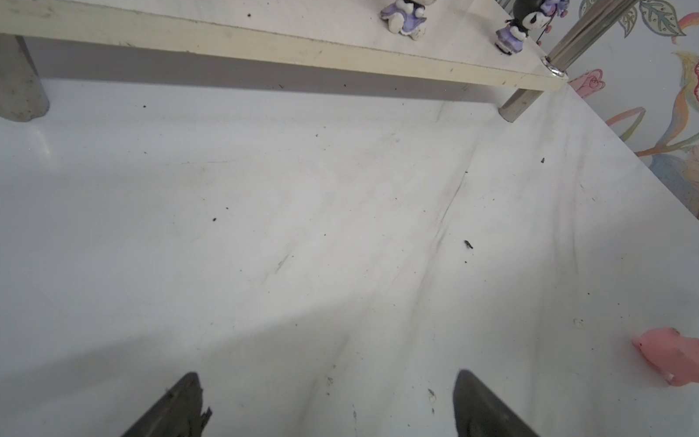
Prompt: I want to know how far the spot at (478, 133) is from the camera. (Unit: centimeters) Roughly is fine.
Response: 34 centimeters

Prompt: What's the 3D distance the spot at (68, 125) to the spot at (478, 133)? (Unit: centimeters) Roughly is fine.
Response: 36 centimeters

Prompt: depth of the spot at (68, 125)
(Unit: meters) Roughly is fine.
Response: 0.15 meters

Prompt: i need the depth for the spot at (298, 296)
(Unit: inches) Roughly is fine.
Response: 6 inches

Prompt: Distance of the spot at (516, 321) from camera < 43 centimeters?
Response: yes

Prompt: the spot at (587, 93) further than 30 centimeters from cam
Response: yes

